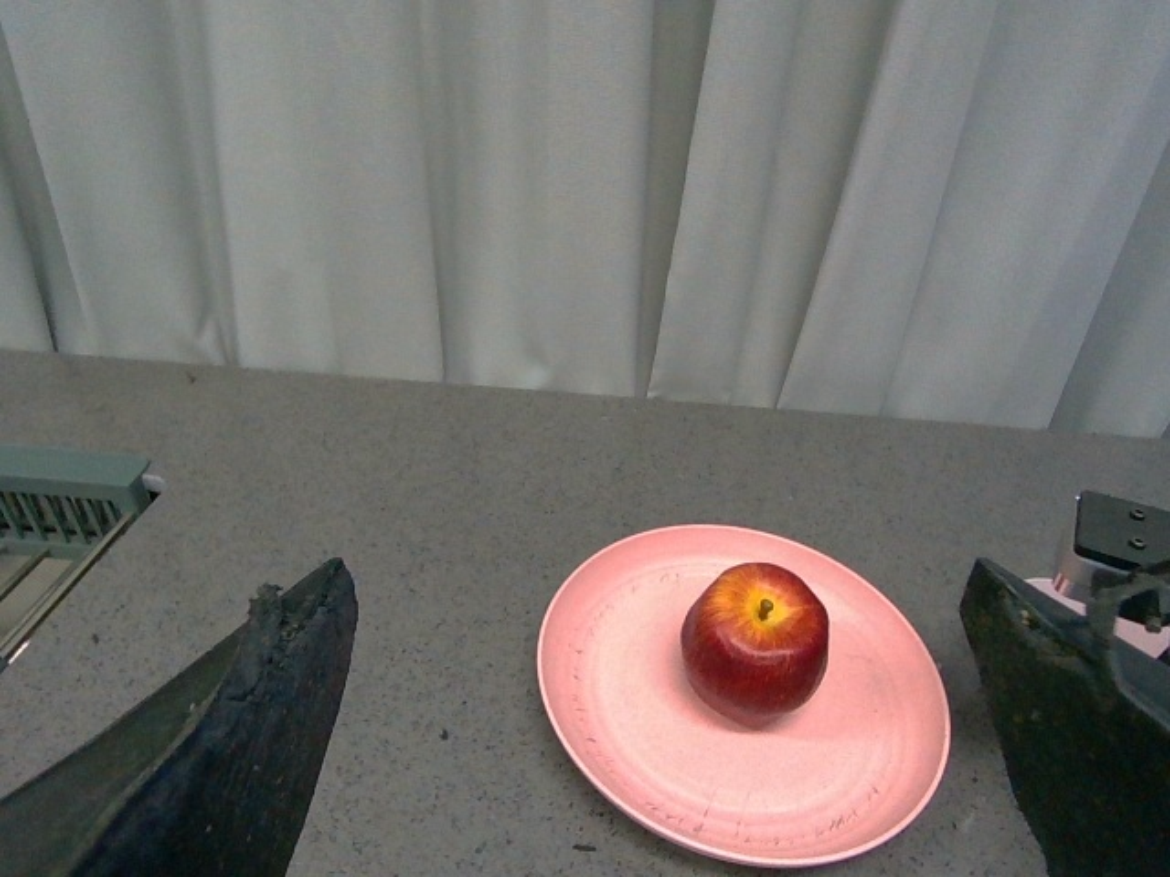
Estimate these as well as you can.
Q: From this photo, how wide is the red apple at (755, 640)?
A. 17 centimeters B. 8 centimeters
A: B
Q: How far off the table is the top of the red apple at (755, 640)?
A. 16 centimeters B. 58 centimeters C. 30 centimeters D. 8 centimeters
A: D
